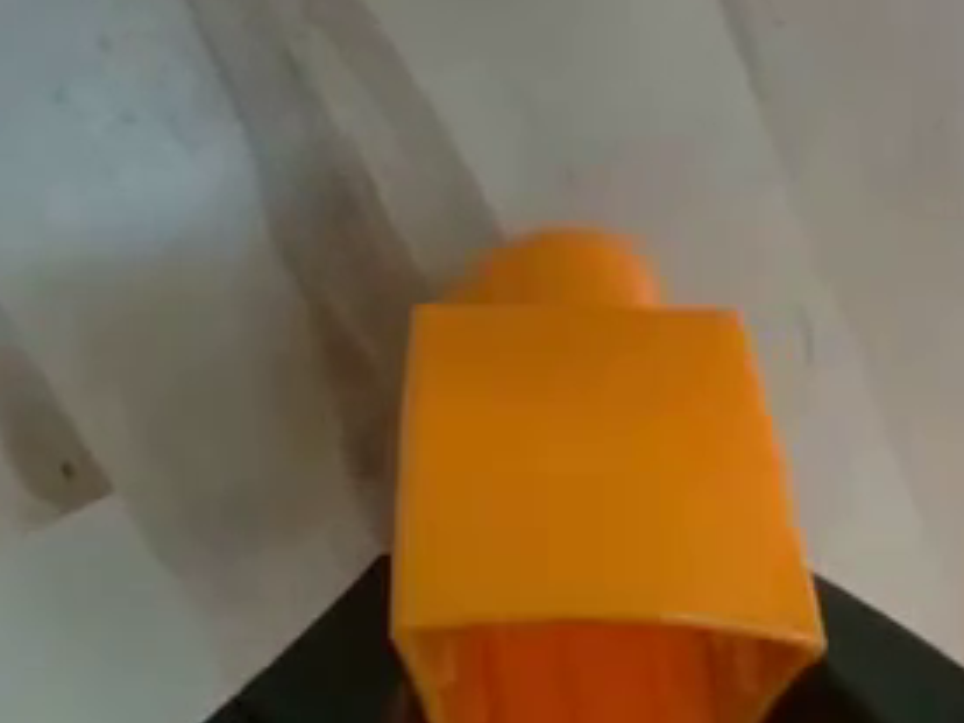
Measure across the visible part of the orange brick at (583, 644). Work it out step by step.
Actual span ≈ 3.0 cm
Edge pixels: (396, 644), (822, 644)
Apparent span = 822 − 396 = 426 px
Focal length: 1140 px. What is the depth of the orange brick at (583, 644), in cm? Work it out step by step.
Distance from the camera = focal length × actual span ÷ apparent span = 1140 × 3.0 ÷ 426 = 8.0 cm
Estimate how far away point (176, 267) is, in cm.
13.1
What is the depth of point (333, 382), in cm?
13.6
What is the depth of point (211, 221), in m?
0.130
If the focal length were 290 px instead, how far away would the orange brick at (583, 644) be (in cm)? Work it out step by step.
Distance from the camera = focal length × actual span ÷ apparent span = 290 × 3.0 ÷ 426 = 2.0 cm
